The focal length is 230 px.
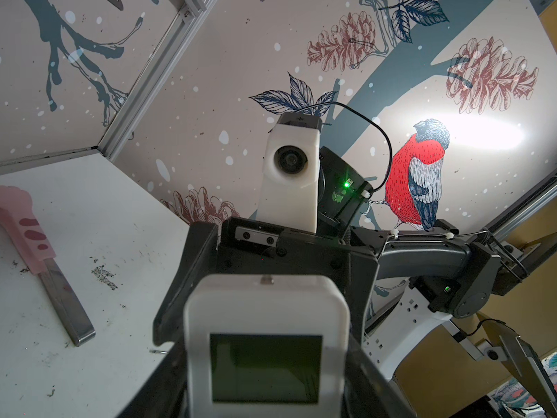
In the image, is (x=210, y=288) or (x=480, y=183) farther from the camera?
(x=480, y=183)

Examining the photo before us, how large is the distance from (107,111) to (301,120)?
2.005ft

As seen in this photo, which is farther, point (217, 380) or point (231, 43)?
point (231, 43)

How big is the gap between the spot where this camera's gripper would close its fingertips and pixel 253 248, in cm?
10.1

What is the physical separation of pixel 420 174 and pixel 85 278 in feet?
2.675

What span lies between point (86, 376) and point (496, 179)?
3.324ft

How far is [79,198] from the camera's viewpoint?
1.407 ft

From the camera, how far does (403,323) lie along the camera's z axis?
17.34 inches

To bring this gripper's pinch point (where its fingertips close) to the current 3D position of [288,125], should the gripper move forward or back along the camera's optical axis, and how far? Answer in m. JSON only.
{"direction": "forward", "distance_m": 0.051}

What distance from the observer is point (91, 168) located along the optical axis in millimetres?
507

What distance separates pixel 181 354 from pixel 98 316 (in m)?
0.341

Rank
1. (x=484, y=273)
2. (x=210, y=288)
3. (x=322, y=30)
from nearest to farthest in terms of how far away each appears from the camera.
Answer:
(x=210, y=288), (x=484, y=273), (x=322, y=30)

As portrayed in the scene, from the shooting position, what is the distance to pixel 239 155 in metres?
0.661

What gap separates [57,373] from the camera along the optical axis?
24.8 cm

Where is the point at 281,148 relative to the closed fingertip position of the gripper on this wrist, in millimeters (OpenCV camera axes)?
(8, -86, 59)

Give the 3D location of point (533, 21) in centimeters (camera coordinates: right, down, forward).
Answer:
(60.5, -41.7, 58.7)

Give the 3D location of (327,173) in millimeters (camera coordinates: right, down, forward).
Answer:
(48, -34, 241)

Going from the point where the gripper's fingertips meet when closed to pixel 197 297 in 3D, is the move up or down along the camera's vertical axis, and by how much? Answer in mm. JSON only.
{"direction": "up", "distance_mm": 23}

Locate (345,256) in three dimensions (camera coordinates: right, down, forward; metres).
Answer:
(0.047, 0.031, 0.171)

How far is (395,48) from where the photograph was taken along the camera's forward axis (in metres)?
0.590

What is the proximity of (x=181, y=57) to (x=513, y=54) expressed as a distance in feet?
2.725

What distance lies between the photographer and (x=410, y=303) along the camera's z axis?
1.446ft

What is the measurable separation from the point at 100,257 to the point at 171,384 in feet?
1.357

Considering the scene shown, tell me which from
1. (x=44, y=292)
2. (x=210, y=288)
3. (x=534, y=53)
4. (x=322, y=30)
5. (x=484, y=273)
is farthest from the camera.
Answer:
(x=534, y=53)

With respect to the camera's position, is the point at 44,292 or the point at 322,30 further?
the point at 322,30

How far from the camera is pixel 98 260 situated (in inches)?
14.76

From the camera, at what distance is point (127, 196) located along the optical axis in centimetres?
53.6
